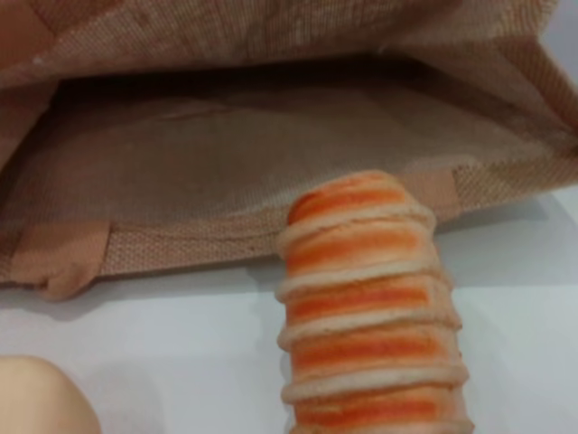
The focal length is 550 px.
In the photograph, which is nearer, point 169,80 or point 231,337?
point 231,337

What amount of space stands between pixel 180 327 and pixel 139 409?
36 mm

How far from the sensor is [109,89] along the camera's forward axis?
306 millimetres

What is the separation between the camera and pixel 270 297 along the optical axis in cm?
23.2

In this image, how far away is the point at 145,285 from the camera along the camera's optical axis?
232 millimetres

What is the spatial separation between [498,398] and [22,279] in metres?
0.19

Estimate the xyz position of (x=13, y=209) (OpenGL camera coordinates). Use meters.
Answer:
(-0.126, 0.004, -0.247)

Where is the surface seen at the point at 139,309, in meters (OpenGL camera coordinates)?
(-0.063, -0.037, -0.222)

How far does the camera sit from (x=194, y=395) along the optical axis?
196mm

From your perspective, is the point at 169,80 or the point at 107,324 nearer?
the point at 107,324

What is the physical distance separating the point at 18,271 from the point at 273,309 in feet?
0.34

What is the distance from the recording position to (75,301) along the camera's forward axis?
0.22m

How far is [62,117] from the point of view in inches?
11.49

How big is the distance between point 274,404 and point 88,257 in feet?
0.33

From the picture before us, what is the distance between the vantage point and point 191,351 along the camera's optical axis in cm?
20.9

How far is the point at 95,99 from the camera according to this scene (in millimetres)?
300

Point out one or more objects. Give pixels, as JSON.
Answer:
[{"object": "open handbag", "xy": [271, 145]}, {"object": "bread", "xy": [366, 306]}, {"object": "pastry", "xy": [37, 398]}]
